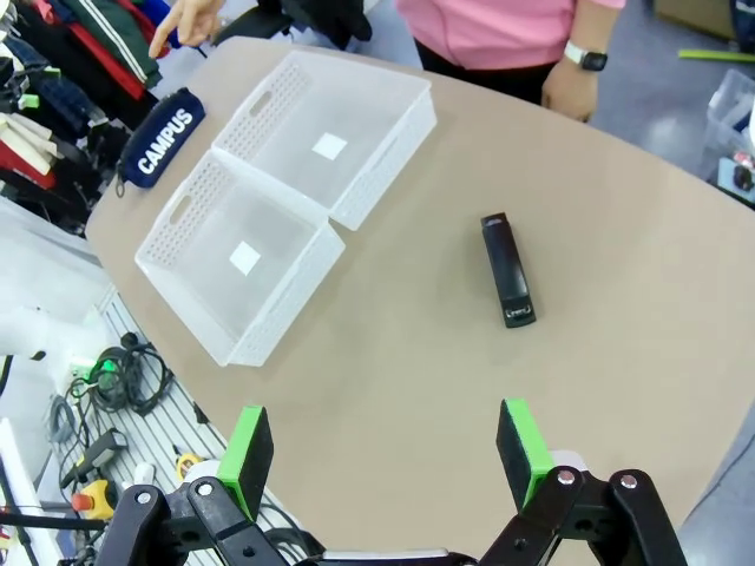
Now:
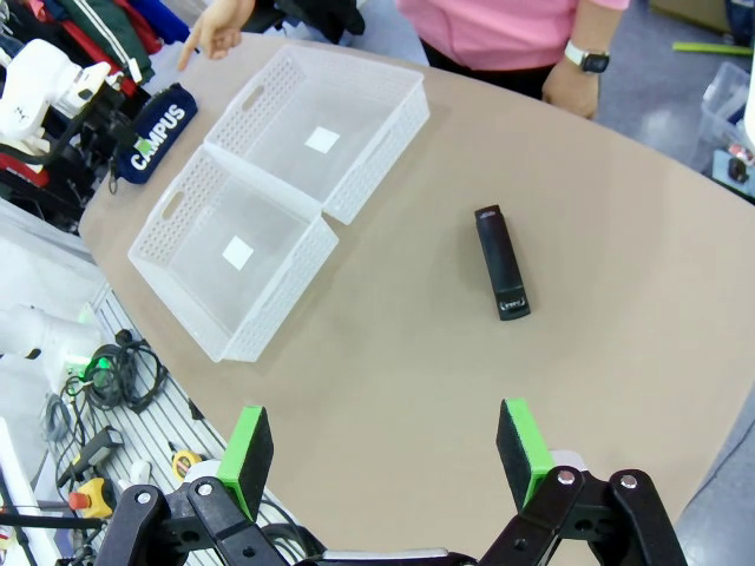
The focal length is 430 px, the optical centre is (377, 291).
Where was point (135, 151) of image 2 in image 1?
[142, 155]
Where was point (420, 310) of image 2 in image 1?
[426, 316]
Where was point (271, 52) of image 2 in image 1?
[279, 58]
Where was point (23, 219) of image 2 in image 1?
[28, 221]
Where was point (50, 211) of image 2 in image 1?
[56, 213]
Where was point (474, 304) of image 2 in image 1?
[480, 311]
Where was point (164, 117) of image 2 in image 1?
[171, 121]
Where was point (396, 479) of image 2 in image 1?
[400, 484]
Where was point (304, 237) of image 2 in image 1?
[311, 243]
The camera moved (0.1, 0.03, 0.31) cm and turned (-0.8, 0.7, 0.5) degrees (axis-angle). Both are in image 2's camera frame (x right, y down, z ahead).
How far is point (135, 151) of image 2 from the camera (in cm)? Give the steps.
In image 1: (142, 155)
Lens distortion: too large to triangulate
Depth by eye: about 72.7 cm
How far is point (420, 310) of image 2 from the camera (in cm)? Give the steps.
In image 1: (426, 316)
Lens distortion: small
Corrected for the turn = (426, 316) rotated by (0.8, -0.7, -0.5) degrees = (421, 310)
Disparity in x = 421 - 420 = 1 px, too small to triangulate
Depth by eye: about 47.2 cm
